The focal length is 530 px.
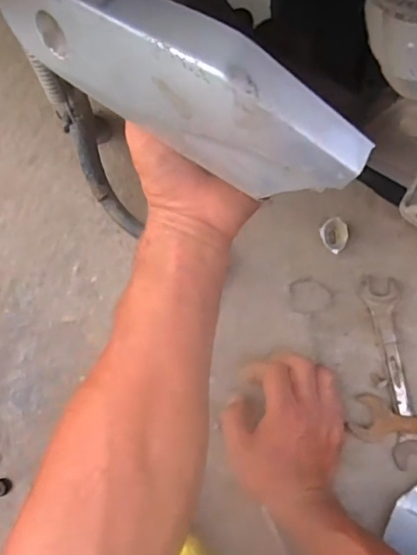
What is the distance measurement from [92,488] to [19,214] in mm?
367

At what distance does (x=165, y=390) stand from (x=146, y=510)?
0.064 meters

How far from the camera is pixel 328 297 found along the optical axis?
1.797 feet

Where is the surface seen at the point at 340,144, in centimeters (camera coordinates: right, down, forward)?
(6.3, -6.3, 24.9)

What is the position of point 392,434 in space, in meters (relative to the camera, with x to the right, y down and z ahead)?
(0.179, 0.153, 0.514)

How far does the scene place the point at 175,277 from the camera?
34.0 centimetres

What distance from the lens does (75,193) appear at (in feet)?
1.874

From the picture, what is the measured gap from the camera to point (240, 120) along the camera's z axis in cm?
24.6

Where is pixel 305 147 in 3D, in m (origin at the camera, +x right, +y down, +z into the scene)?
(0.046, -0.062, 0.248)

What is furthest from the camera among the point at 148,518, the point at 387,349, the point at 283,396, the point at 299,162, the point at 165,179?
the point at 387,349

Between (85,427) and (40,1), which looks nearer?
(40,1)

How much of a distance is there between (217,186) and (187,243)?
0.144 ft

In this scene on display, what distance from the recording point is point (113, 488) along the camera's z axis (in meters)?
0.284

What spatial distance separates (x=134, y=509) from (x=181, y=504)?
28 mm

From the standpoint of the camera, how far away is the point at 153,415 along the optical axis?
1.012ft

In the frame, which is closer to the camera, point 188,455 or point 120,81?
point 120,81

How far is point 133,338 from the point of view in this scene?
325 mm

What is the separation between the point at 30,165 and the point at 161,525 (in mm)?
422

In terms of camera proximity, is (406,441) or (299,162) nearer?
(299,162)

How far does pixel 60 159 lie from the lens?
579 mm

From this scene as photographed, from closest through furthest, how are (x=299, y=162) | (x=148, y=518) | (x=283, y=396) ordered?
(x=299, y=162) < (x=148, y=518) < (x=283, y=396)

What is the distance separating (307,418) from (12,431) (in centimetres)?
28.5

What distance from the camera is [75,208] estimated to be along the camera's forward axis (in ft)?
1.866
